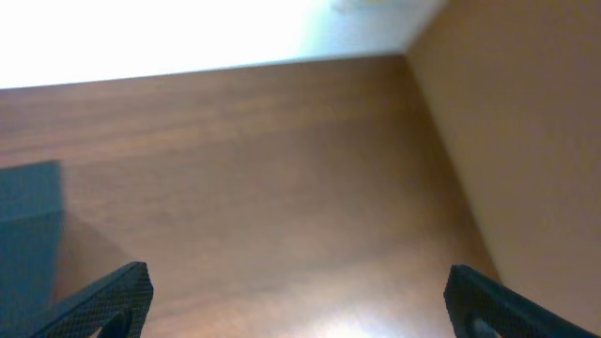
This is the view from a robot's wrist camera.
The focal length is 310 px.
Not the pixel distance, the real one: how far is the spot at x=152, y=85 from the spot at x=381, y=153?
roughly 455 millimetres
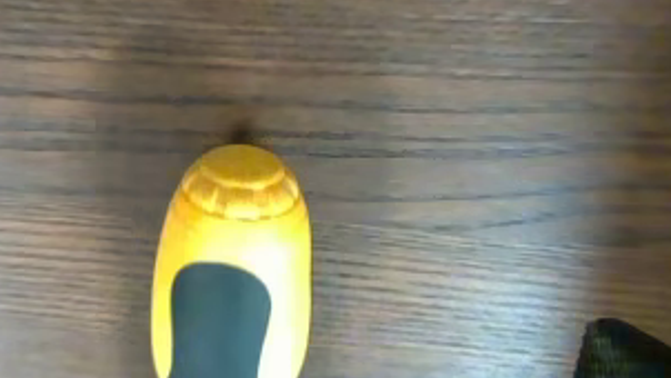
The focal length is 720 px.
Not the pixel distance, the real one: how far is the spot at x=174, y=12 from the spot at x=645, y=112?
roughly 98 millimetres
